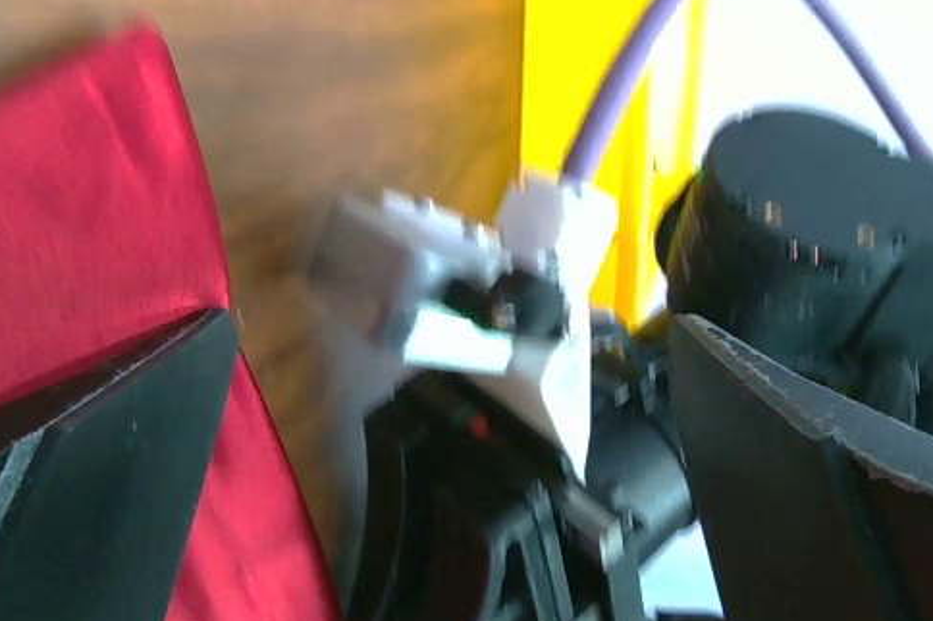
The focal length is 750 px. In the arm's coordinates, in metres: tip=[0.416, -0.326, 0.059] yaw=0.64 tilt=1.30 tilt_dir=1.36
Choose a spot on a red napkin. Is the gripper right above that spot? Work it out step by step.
Red napkin: pixel (41, 228)
Going straight down, the gripper lands at: (444, 330)
Error right in the image ≈ -0.052 m
Error up in the image ≈ 0.027 m
Image right, in the arm's axes = (cos(yaw), sin(yaw)) = (cos(0.64), sin(0.64)) = (0.802, 0.597)
Image up, in the arm's axes = (-sin(yaw), cos(yaw)) = (-0.597, 0.802)
Move = error right · image right + error up · image up = -0.052 · (0.802, 0.597) + 0.027 · (-0.597, 0.802) = (-0.058, -0.009) m
Target = tip + move = (0.416, -0.326) + (-0.058, -0.009) = (0.358, -0.335) m
Distance to move = √((-0.058)² + (-0.009)²) = 0.059 m
Lined up (within 0.02 m)? 0.059 ≥ 0.02, so no
